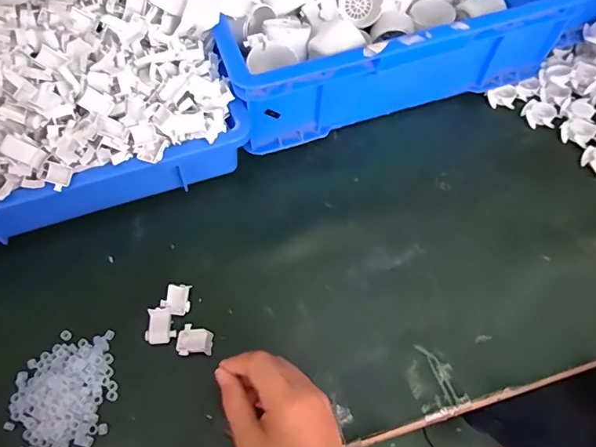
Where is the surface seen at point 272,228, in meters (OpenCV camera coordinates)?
(-0.031, 0.006, 0.513)

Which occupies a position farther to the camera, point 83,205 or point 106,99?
point 83,205

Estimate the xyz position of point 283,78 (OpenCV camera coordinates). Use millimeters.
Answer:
(-17, -150, 470)

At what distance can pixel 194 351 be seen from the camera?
42.9 centimetres

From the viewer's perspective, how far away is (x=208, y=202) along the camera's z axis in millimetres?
519

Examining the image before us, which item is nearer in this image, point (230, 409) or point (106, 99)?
point (230, 409)

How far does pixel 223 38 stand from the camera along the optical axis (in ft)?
1.592

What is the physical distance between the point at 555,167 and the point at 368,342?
1.030ft

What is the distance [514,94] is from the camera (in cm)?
62.1

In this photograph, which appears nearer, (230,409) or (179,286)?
(230,409)

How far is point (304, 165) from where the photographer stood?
22.19 inches

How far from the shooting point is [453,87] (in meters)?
0.614

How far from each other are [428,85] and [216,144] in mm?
290

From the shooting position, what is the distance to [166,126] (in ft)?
1.451

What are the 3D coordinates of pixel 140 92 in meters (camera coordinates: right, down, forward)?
(-0.163, -0.135, 0.452)

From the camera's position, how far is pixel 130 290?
455mm

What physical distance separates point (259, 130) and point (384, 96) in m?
0.160

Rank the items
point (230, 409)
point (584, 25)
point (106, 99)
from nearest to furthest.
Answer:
1. point (230, 409)
2. point (106, 99)
3. point (584, 25)

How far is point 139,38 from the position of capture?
0.452m

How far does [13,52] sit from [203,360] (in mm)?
348

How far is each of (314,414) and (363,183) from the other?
0.279m

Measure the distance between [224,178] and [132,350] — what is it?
0.221 metres

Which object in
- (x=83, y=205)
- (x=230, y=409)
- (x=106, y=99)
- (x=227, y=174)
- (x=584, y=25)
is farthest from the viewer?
(x=584, y=25)
